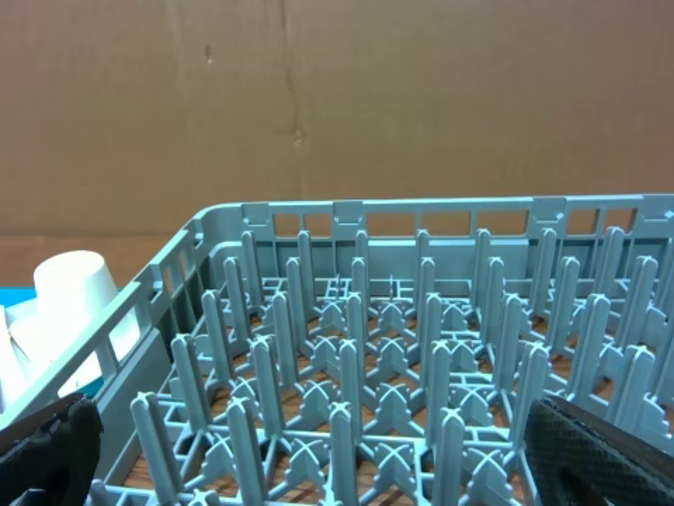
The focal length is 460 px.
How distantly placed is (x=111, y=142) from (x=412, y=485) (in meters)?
0.587

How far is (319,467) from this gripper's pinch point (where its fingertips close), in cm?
20.4

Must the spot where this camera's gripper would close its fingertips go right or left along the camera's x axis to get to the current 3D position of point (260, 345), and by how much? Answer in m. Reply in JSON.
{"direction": "left", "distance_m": 0.040}

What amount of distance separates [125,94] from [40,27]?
0.441 ft

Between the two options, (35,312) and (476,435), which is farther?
(35,312)

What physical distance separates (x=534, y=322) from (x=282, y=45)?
1.373 feet

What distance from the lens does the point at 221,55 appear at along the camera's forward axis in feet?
1.836

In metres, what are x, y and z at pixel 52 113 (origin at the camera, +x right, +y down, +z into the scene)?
(-0.401, -0.197, 0.615)

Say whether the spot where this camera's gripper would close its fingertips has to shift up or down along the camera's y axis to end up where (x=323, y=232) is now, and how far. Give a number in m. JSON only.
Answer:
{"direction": "up", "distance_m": 0.056}

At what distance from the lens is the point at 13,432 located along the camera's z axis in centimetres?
7.0

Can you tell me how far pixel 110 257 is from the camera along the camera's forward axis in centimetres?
61.6

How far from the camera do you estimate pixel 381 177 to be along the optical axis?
23.91 inches

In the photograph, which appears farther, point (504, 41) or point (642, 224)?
point (504, 41)

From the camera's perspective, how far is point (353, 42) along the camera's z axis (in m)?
0.540

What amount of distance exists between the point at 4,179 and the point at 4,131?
78 millimetres

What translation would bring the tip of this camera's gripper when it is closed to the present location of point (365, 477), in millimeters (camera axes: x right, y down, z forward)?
(23, 106, 192)

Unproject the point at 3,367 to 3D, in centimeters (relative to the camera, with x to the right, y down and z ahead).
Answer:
(-28.5, 9.8, 37.1)

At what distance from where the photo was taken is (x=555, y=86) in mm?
539

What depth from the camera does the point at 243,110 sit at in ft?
1.924

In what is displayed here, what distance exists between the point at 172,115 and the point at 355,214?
1.033 ft

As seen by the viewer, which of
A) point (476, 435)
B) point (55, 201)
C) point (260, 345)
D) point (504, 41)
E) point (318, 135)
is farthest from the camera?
point (55, 201)

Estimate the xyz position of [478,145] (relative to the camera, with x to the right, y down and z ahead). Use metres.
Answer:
(0.175, -0.134, 0.576)

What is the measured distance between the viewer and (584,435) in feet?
0.256

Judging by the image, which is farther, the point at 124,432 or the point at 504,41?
the point at 504,41

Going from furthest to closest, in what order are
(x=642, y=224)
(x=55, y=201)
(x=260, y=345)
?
1. (x=55, y=201)
2. (x=642, y=224)
3. (x=260, y=345)

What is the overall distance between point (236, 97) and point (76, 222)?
1.102 feet

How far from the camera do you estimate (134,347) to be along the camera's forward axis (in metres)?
0.315
